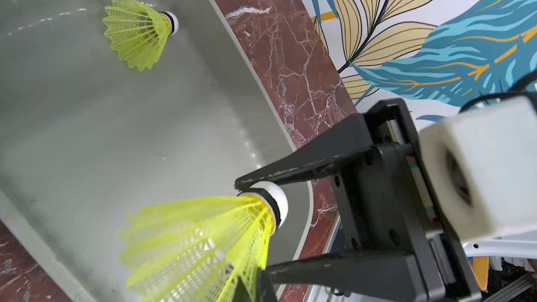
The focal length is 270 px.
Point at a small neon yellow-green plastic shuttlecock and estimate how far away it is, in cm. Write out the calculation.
Pixel: (141, 27)
Edge pixels: (105, 24), (165, 45)
Apparent span = √((165 - 105)² + (45 - 24)²) = 64 px
Physical span ≈ 6.4 cm
Distance from the camera = focal length × physical span / apparent span = 270 × 6.4 / 64 = 27.0 cm
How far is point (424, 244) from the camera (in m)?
0.129
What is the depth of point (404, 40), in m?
0.578
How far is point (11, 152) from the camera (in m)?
0.208
